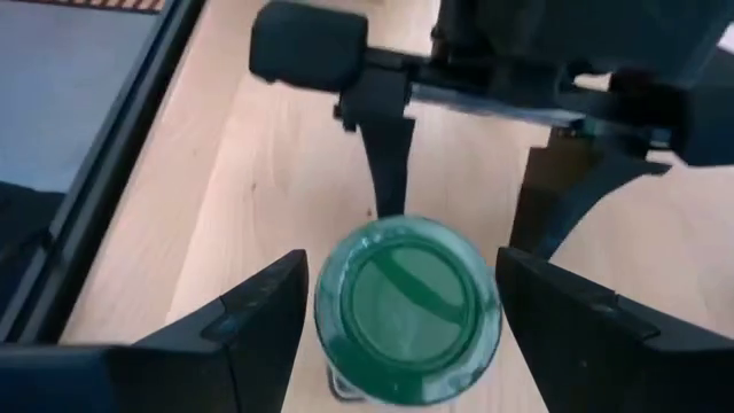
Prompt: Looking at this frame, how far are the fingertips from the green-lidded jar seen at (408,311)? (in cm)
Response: 1.7cm from the fingertips.

